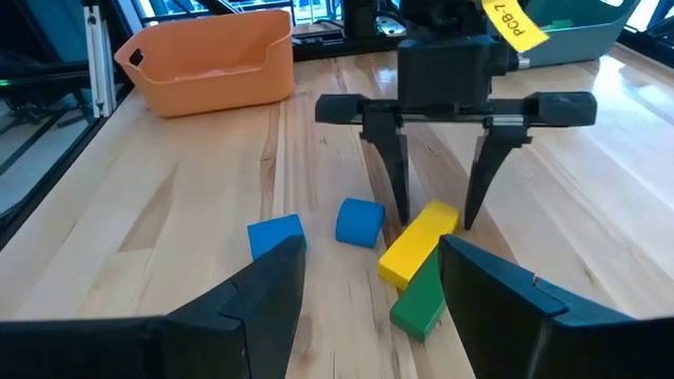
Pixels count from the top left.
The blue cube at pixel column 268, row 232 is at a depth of 9.7 in.
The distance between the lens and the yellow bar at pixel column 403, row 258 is 9.0 in.
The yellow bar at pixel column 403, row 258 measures 0.9 in across.
